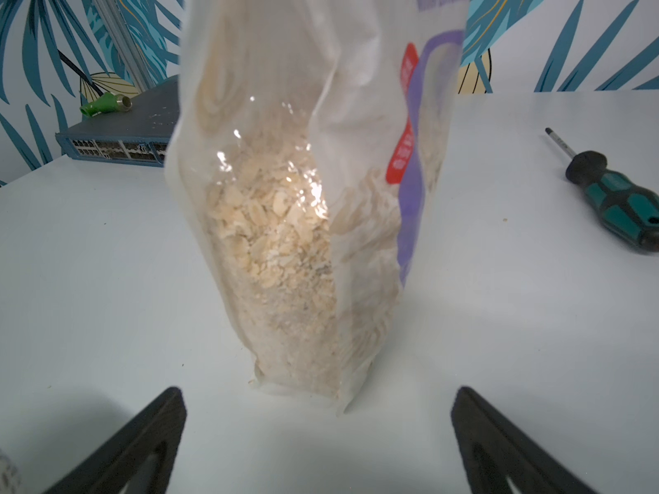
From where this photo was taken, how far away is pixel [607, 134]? 30.8 centimetres from the camera.
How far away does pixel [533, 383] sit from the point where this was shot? Maybe 15.2 centimetres.
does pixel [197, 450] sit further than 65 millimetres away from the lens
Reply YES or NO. YES.
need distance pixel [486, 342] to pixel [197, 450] Just about 17.2 centimetres.
